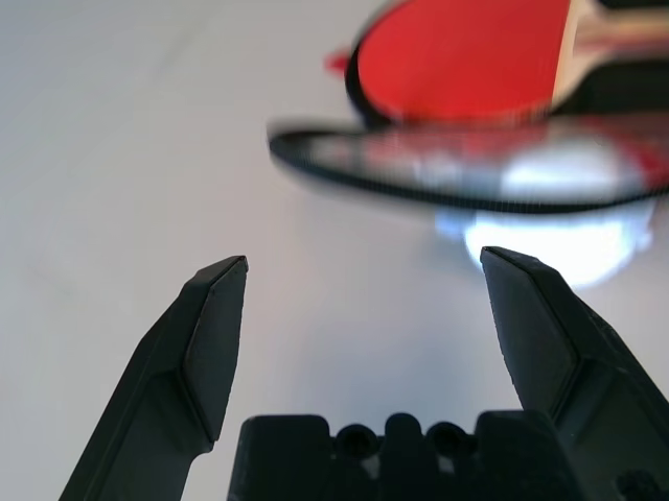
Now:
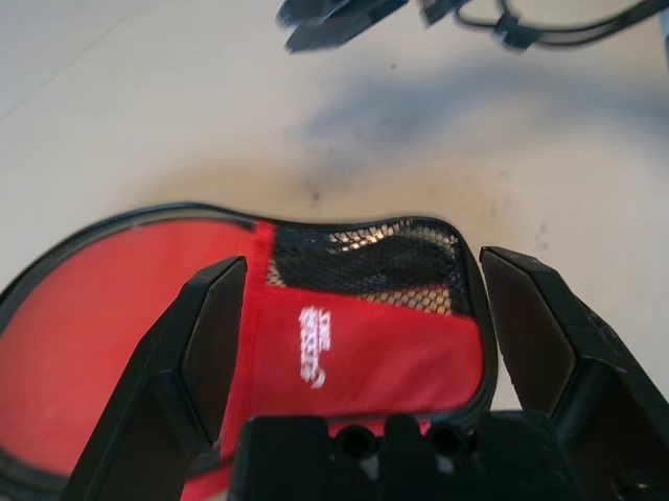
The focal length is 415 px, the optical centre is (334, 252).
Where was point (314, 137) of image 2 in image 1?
out of view
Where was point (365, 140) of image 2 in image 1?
out of view
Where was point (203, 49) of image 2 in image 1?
out of view
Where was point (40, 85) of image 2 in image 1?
out of view
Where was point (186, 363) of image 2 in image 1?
on the gripper
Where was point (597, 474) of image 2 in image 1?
on the gripper
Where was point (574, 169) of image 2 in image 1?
out of view
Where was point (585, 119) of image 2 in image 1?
out of view
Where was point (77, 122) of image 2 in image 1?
out of view
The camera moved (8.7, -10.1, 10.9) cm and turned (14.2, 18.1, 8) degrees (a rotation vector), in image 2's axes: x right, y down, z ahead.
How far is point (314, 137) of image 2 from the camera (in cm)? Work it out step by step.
In image 1: out of view, so can't triangulate
Estimated depth ≈ 33.7 cm
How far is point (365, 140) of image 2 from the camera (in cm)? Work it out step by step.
In image 1: out of view, so can't triangulate
Estimated depth ≈ 32.9 cm
